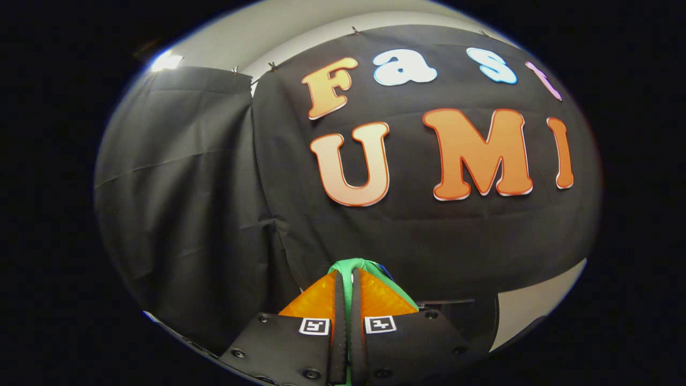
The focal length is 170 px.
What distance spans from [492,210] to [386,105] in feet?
1.782

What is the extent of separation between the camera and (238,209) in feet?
2.110

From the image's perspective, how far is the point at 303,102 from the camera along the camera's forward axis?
26.27 inches

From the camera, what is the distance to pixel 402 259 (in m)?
0.596

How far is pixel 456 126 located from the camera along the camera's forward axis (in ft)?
1.348

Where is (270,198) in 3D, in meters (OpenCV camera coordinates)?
(-0.363, 0.016, 0.758)

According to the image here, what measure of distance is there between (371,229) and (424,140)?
40.6cm

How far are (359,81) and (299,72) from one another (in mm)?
396

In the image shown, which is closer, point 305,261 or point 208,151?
point 208,151

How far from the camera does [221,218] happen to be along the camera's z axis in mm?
568

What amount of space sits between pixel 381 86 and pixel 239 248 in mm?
937

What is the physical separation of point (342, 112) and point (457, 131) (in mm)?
422

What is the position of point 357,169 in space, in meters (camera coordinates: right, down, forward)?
(0.035, -0.107, 0.613)

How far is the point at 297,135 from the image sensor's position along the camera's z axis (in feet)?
2.344

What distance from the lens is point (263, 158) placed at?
29.34 inches

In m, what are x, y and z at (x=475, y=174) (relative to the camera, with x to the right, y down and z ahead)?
(0.389, -0.075, 0.418)

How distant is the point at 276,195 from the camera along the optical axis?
76.2cm

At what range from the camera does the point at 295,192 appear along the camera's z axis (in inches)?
30.34

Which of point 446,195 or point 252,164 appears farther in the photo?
point 252,164

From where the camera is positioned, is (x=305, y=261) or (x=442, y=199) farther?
(x=305, y=261)

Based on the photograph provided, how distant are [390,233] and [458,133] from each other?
0.458 m
